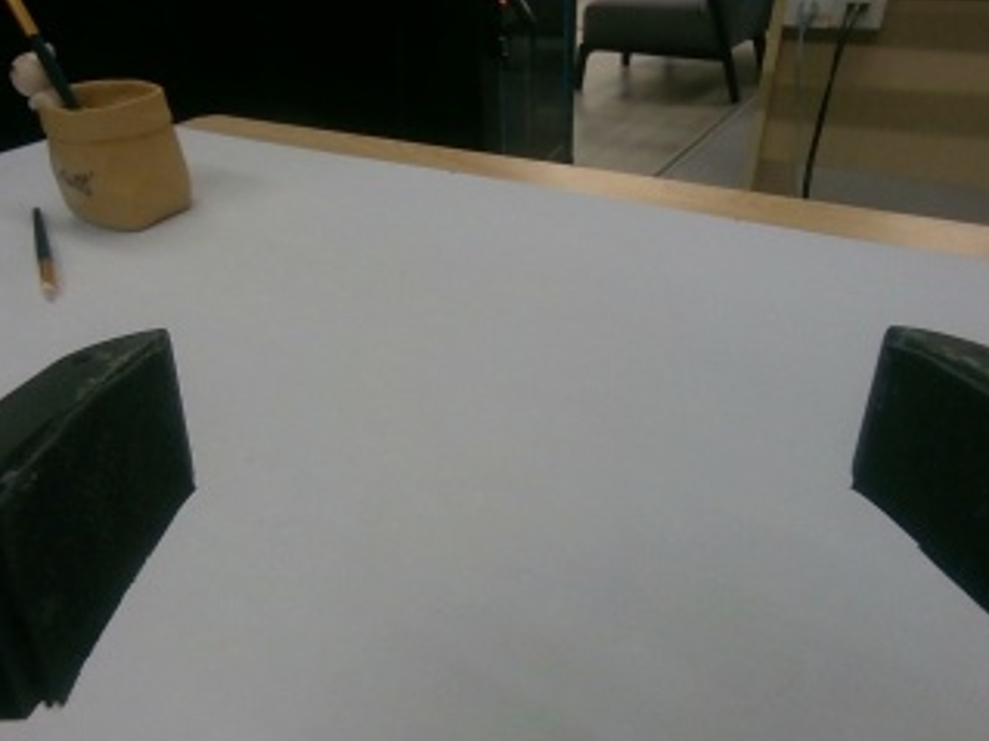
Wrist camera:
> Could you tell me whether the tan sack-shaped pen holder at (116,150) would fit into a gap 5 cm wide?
No
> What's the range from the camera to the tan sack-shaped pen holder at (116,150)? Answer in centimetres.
It's roughly 40.4 cm from the lens.
